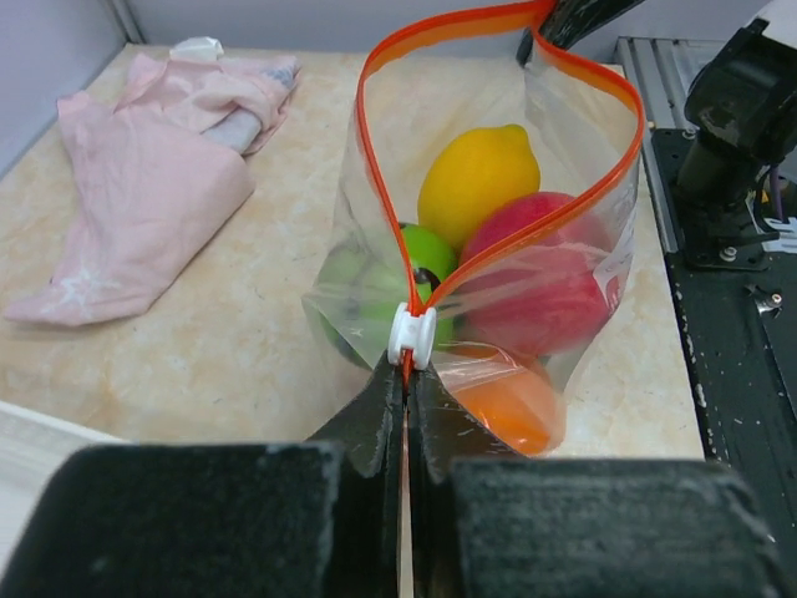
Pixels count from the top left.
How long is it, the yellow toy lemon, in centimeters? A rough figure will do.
approximately 7 cm
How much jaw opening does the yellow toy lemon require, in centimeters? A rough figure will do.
approximately 4 cm
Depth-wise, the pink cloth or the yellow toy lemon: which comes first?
the yellow toy lemon
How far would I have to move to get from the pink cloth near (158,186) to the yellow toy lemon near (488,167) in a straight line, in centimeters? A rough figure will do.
approximately 32 cm
